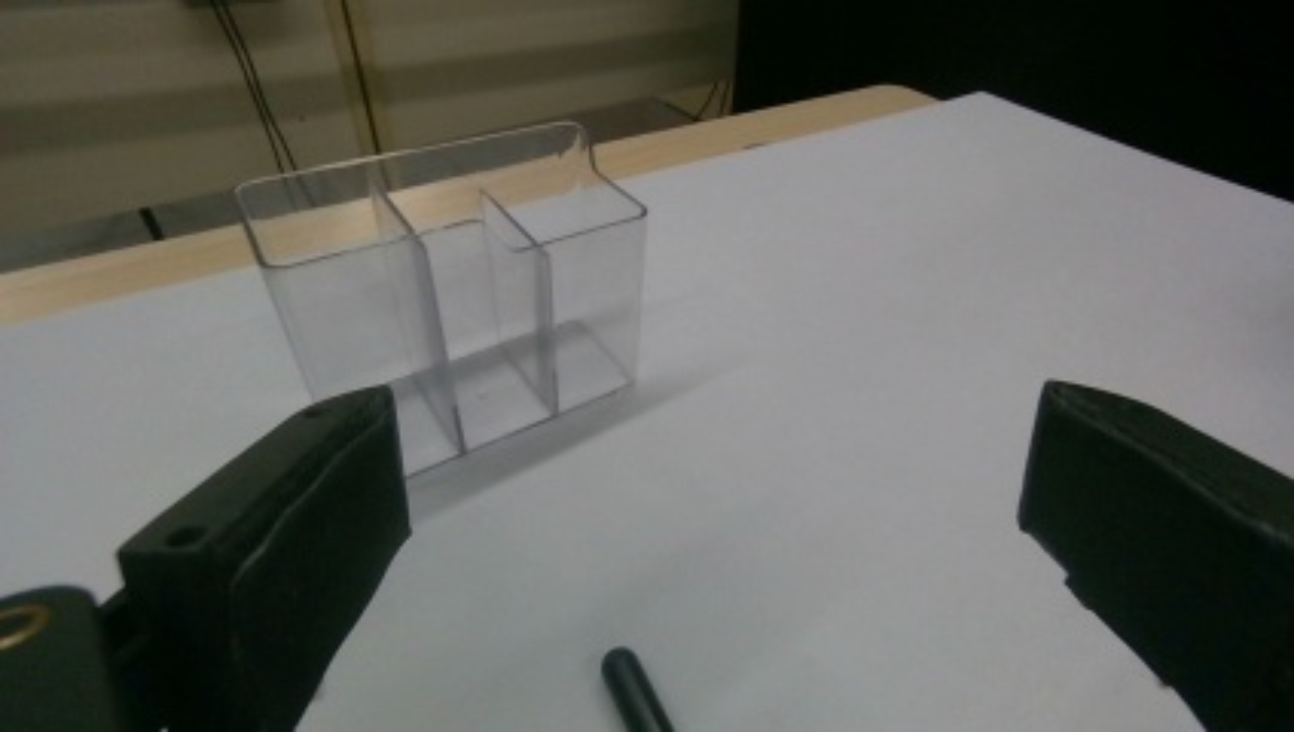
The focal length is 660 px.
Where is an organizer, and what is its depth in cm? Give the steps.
Pixel: (450, 251)
Opposite edges: (292, 342), (643, 208)
Apparent size = √((643 − 292)² + (342 − 208)²) = 376 px
Real size ≈ 12.7 cm
Depth = focal length × real size ÷ apparent size = 660 × 12.7 ÷ 376 = 22.3 cm
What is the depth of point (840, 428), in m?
0.284
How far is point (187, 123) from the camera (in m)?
1.158
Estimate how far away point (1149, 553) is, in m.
0.071
